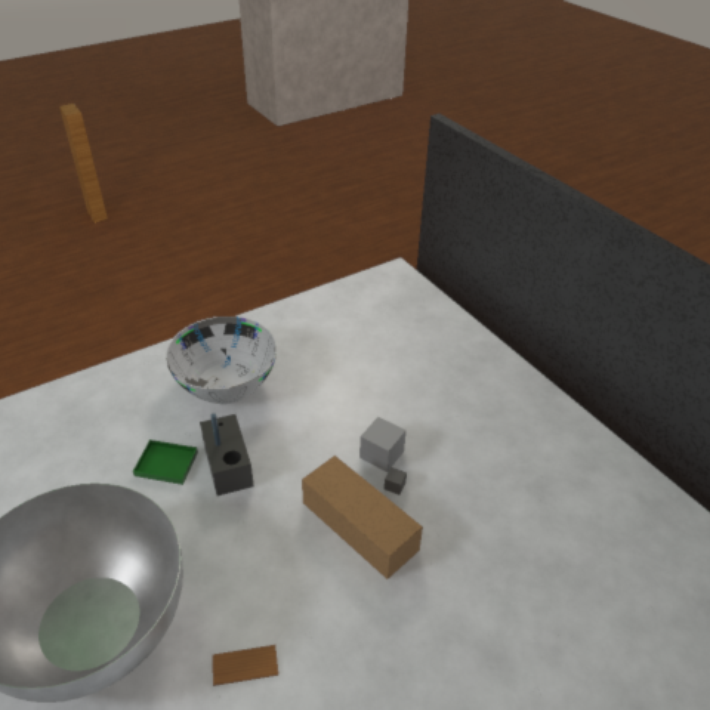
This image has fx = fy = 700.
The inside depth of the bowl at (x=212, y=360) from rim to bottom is 0.070 m.
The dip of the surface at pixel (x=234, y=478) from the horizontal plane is 90 deg.
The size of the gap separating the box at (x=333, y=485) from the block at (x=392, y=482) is 0.038 m.
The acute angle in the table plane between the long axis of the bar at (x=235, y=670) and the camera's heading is 78 deg.
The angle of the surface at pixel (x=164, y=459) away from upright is 90 deg.
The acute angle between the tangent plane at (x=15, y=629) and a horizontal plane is 37 deg.
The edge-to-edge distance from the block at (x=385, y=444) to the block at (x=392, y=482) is 0.009 m.
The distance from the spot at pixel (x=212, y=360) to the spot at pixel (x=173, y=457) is 0.204 m.
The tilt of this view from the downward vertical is 48 deg.
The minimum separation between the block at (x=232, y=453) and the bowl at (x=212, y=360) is 0.034 m.
